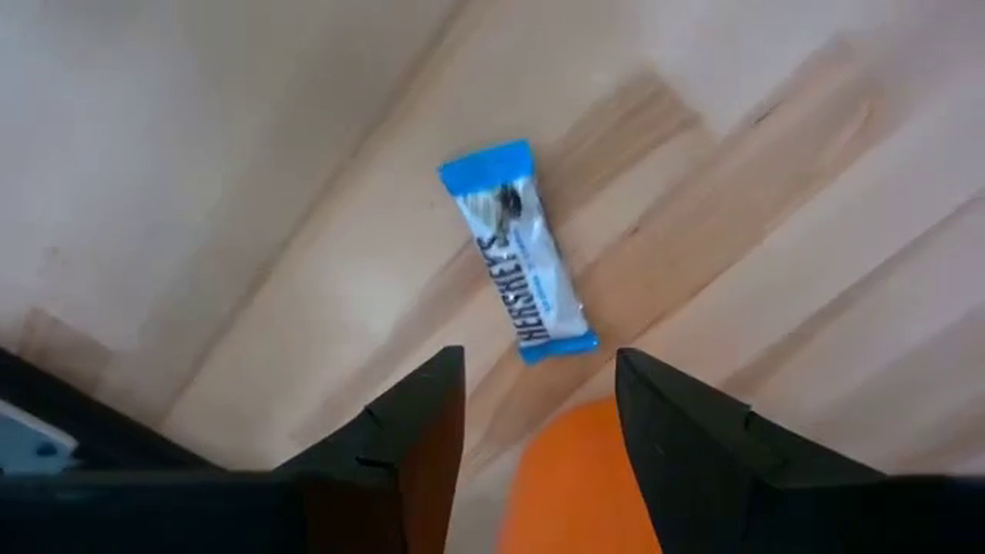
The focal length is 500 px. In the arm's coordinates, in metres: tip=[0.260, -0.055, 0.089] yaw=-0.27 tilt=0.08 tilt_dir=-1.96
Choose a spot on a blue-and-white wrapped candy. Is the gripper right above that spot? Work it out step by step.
Blue-and-white wrapped candy: at (516, 276)
Spot straight below the gripper: (526, 238)
Error right in the image ≈ -0.004 m
Error up in the image ≈ -0.017 m
Image right, in the arm's axes = (cos(yaw), sin(yaw)) = (cos(-0.27), sin(-0.27)) = (0.964, -0.267)
Image up, in the arm's axes = (-sin(yaw), cos(yaw)) = (0.267, 0.964)
Move = error right · image right + error up · image up = -0.004 · (0.964, -0.267) + (-0.017) · (0.267, 0.964) = (-0.008, -0.015) m
Goal = tip + move = (0.260, -0.055) + (-0.008, -0.015) = (0.252, -0.070) m
Distance to move = √((-0.008)² + (-0.015)²) = 0.017 m
Lined up (within 0.02 m)? 0.017 < 0.02, so yes
